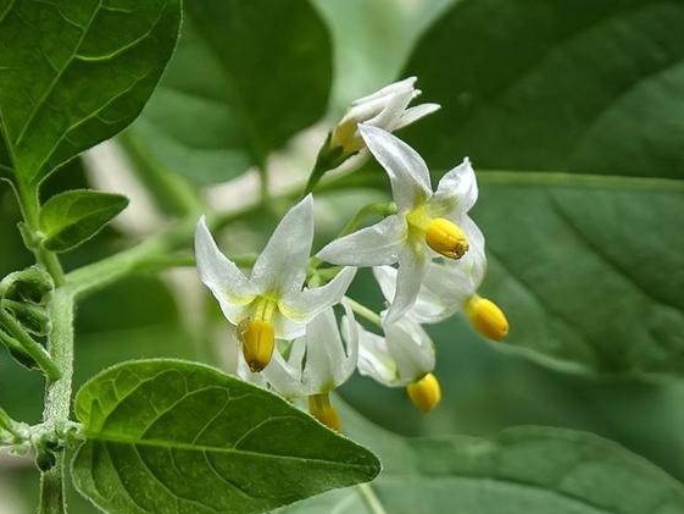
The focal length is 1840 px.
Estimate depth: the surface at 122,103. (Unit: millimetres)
104
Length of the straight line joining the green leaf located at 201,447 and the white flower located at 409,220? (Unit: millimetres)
17
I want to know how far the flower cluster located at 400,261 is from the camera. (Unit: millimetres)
99
